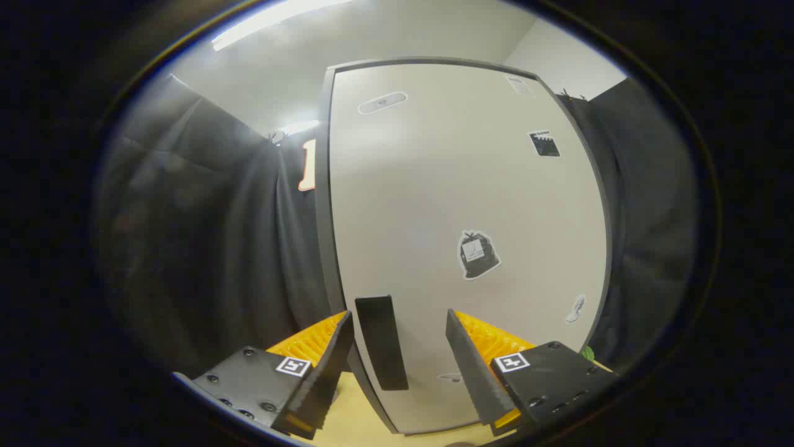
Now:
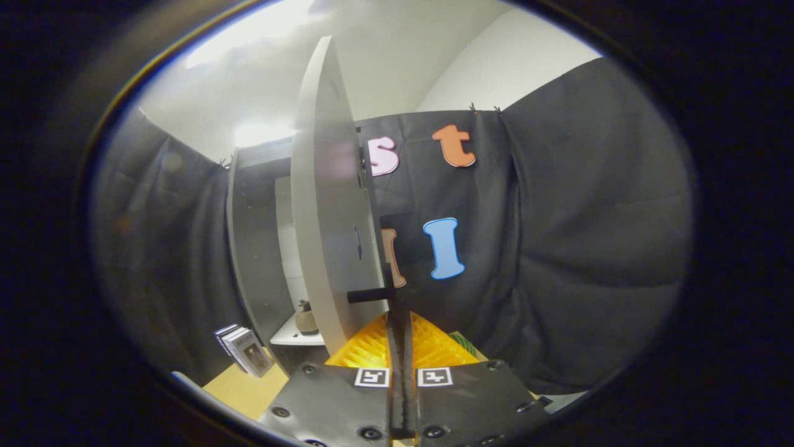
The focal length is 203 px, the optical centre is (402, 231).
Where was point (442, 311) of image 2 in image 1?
hidden
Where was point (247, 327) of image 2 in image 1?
hidden
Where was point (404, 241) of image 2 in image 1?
hidden
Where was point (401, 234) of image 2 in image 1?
hidden
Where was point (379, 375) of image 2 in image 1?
on the gripper
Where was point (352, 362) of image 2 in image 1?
on the gripper
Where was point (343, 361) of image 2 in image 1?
on the gripper
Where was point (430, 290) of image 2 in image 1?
hidden
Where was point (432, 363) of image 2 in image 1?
on the gripper
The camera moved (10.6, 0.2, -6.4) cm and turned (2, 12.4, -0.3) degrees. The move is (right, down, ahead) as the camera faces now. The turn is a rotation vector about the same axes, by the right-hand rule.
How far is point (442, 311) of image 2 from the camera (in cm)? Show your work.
In image 1: hidden, so can't triangulate
Estimated depth ≈ 29.9 cm
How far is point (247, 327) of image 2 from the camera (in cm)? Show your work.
In image 1: hidden, so can't triangulate
Estimated depth ≈ 21.0 cm
